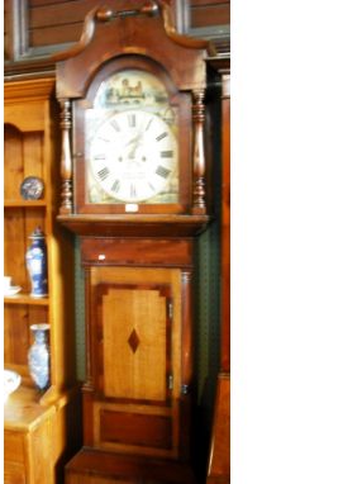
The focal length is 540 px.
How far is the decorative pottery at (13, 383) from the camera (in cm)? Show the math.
Edges: (5, 369), (7, 399)
Actual size ~ 12.2 cm
Size in the image = sqrt((7 - 5)**2 + (399 - 369)**2) = 30 px
Distance from the camera = focal length * actual size / size in the image = 540 * 12.2 / 30 = 219.6 cm
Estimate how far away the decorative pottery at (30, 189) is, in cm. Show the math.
Edges: (33, 175), (33, 200)
Actual size ~ 10.6 cm
Size in the image = 200 - 175 = 25 px
Distance from the camera = focal length * actual size / size in the image = 540 * 10.6 / 25 = 229.0 cm
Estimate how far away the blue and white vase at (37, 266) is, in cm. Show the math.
Edges: (35, 228), (37, 297)
Actual size ~ 29.0 cm
Size in the image = sqrt((37 - 35)**2 + (297 - 228)**2) = 69 px
Distance from the camera = focal length * actual size / size in the image = 540 * 29.0 / 69 = 227.0 cm
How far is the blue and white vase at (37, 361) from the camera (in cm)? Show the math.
Edges: (40, 323), (40, 391)
Actual size ~ 28.1 cm
Size in the image = 391 - 323 = 68 px
Distance from the camera = focal length * actual size / size in the image = 540 * 28.1 / 68 = 223.1 cm
